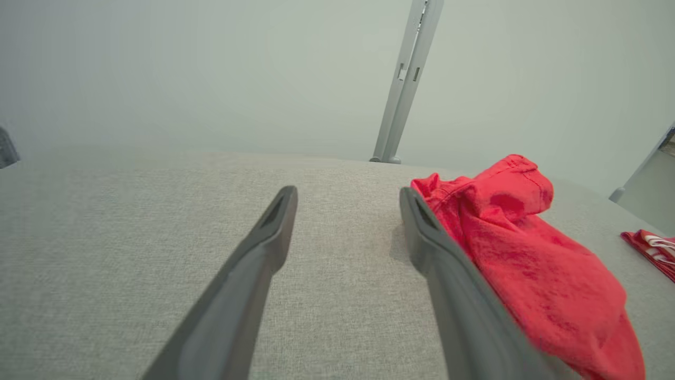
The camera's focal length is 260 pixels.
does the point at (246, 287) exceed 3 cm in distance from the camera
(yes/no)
yes

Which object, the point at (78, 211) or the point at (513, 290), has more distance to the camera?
the point at (78, 211)

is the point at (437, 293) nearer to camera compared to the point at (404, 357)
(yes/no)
yes

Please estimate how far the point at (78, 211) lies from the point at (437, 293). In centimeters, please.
approximately 33.5 cm

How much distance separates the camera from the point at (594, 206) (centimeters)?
approximately 45.6 cm

